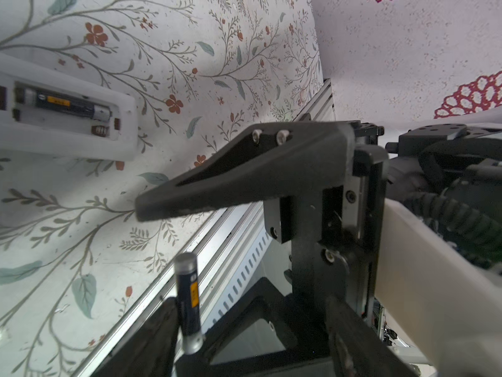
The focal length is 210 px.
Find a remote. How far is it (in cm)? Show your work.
Pixel: (54, 143)
Edge pixels: (49, 154), (57, 72)
Span in the image = √((57 − 49)² + (154 − 72)²) = 82 px
Real span ≈ 4.8 cm
Distance from the camera = focal length × real span ÷ span in the image = 210 × 4.8 ÷ 82 = 12.3 cm
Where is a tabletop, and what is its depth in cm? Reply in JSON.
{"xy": [54, 228], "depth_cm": 14.6}
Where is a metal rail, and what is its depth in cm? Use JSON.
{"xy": [224, 228], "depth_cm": 27.9}
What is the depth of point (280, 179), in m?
0.07
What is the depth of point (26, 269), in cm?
13.5
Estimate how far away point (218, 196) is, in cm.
7.3
